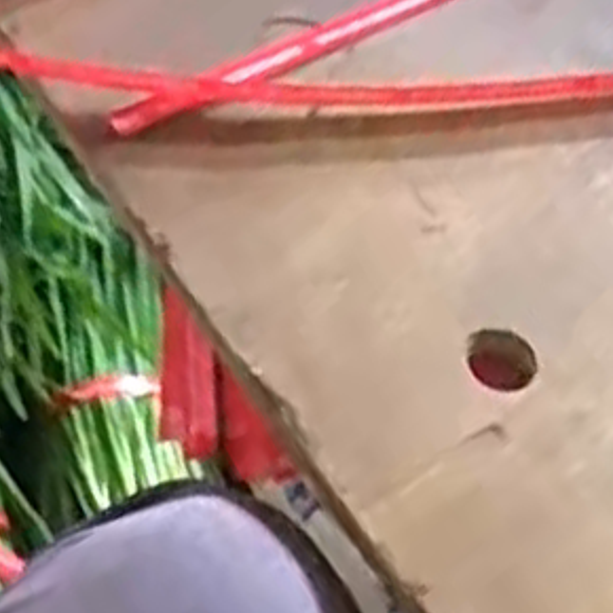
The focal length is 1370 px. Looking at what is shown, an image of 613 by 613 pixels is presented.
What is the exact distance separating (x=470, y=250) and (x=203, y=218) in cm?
8.7

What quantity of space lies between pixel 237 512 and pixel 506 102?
0.180 meters

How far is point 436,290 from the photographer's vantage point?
44.1 cm

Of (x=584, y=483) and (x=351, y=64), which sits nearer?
(x=584, y=483)

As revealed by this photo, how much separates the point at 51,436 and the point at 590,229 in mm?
427

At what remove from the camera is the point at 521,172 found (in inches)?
18.53

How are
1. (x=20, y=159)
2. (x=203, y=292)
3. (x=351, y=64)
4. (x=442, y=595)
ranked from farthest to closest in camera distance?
(x=20, y=159)
(x=351, y=64)
(x=203, y=292)
(x=442, y=595)

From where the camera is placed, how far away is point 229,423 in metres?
0.449

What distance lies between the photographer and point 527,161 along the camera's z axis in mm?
474

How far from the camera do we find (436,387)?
1.388 ft

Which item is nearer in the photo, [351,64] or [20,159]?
[351,64]

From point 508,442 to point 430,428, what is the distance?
2.3cm

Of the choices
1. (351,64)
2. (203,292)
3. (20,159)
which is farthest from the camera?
(20,159)

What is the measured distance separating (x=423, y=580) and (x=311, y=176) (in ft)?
0.469

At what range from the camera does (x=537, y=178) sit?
46.9 centimetres

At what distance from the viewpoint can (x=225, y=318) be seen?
43.1 centimetres

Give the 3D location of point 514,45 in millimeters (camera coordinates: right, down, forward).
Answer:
(76, -95, 496)

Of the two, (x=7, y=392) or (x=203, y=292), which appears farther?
(x=7, y=392)

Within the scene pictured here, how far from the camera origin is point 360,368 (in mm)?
425

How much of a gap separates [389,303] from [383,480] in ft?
0.203

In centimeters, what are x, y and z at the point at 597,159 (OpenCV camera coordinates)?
(10.0, -5.1, 47.6)

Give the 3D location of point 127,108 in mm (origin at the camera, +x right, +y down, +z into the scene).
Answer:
(-61, -67, 463)

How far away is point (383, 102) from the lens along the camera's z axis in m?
0.480
